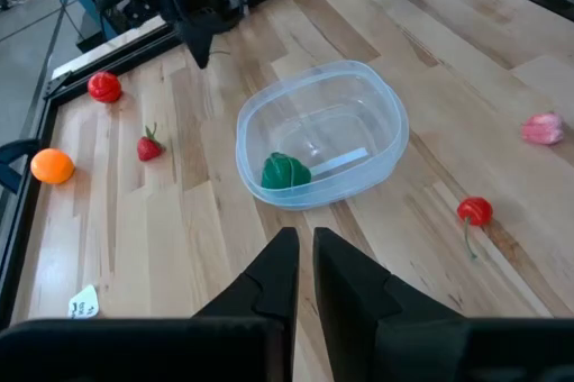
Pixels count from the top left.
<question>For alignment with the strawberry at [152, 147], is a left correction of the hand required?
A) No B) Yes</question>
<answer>B</answer>
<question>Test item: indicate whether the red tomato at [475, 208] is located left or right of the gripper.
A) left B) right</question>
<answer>B</answer>
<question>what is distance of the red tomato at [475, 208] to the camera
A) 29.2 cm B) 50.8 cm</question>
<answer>A</answer>
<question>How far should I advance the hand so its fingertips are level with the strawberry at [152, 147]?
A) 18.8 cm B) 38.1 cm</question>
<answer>B</answer>
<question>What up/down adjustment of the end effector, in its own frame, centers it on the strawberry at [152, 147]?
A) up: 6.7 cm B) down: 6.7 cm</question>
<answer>B</answer>
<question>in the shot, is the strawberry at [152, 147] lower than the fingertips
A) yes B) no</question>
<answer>B</answer>
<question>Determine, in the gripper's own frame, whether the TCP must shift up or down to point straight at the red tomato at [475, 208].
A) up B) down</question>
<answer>B</answer>
